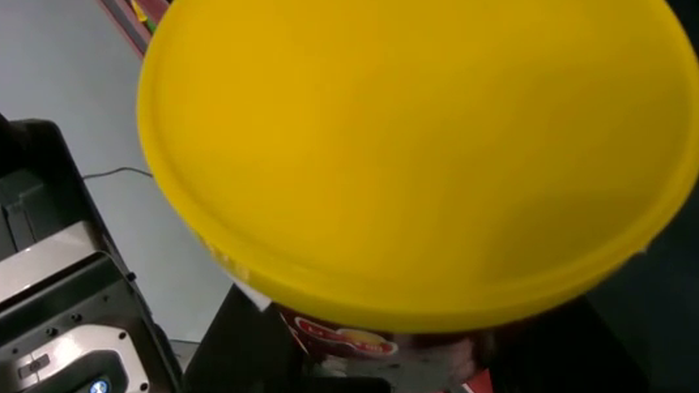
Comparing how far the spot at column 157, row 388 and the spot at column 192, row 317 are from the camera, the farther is the spot at column 192, row 317.
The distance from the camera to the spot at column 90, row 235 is 48.2 cm.
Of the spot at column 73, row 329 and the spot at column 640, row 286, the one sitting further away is the spot at column 73, row 329.
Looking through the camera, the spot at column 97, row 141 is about 152.1 cm away.
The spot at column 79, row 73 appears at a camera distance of 169.4 cm.
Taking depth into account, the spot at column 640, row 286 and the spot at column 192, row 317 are 119.3 cm apart.
